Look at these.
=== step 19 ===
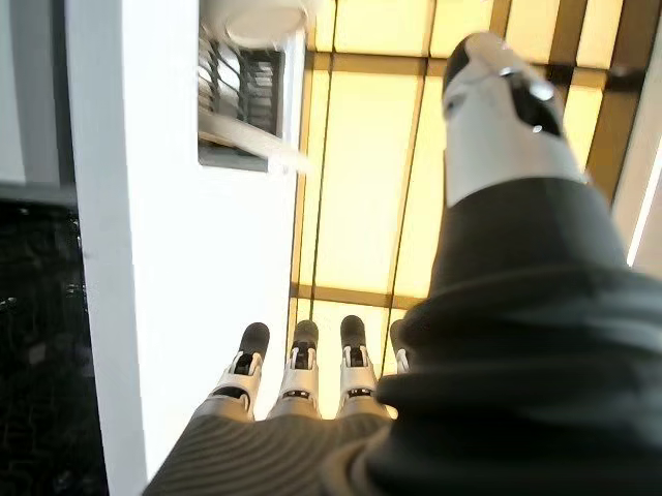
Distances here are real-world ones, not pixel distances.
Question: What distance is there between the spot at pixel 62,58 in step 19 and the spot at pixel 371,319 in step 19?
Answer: About 760 mm

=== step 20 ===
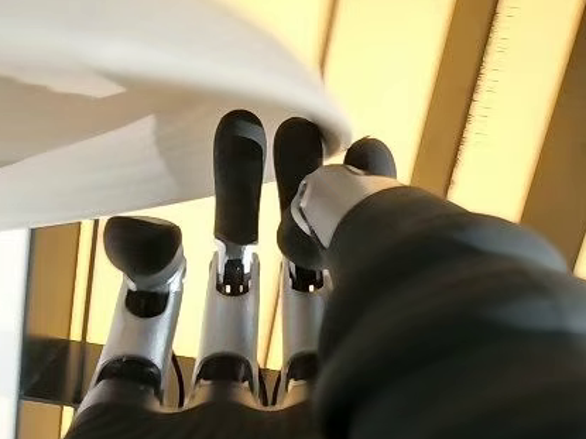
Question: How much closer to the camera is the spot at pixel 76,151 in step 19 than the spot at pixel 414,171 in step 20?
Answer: 269 mm

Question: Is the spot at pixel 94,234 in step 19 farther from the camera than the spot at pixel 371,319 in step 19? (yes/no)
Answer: No

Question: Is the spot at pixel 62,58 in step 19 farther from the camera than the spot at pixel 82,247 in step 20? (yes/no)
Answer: No

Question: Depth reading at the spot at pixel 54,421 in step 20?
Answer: About 508 mm

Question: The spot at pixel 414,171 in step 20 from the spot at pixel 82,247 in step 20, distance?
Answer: About 387 mm

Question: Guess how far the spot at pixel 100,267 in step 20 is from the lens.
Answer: About 494 mm

